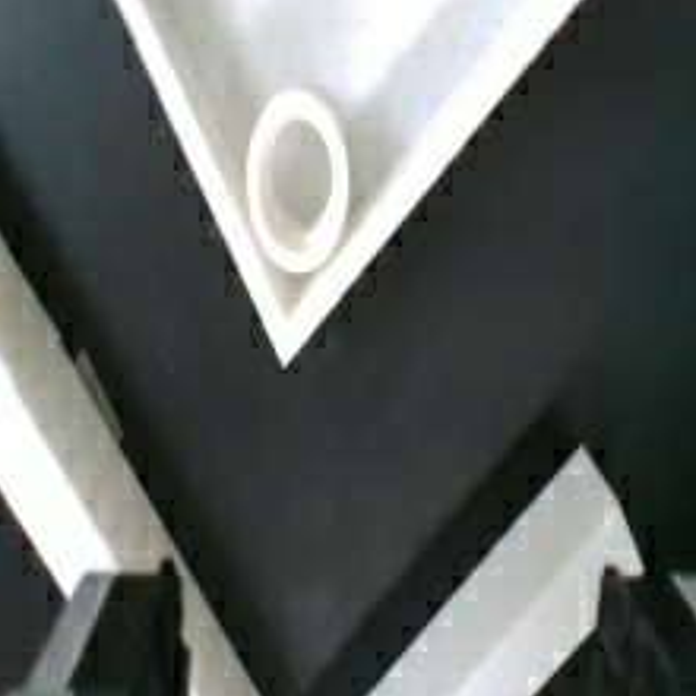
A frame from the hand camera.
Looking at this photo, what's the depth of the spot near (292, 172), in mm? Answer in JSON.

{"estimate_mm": 194}

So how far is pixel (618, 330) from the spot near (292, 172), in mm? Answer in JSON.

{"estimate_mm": 138}

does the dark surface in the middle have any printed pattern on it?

no, it looks plain and smooth with just some soft shadows.

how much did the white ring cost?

can't tell from the photo

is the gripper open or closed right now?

it's open

